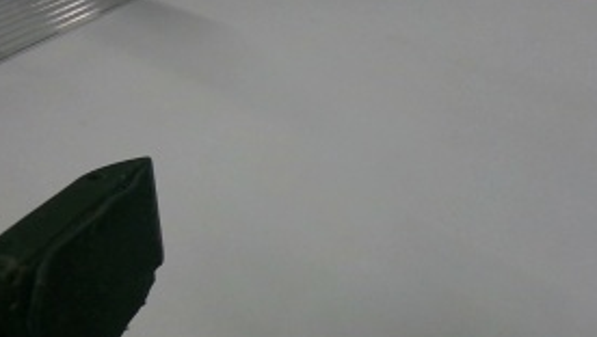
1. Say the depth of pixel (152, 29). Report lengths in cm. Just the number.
32.5
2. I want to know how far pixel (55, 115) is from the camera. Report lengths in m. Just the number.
0.267
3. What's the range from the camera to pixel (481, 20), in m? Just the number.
0.311
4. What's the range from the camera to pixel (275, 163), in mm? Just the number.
232
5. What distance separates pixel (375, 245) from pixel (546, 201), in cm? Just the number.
8.2
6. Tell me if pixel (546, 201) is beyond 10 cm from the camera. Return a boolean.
true
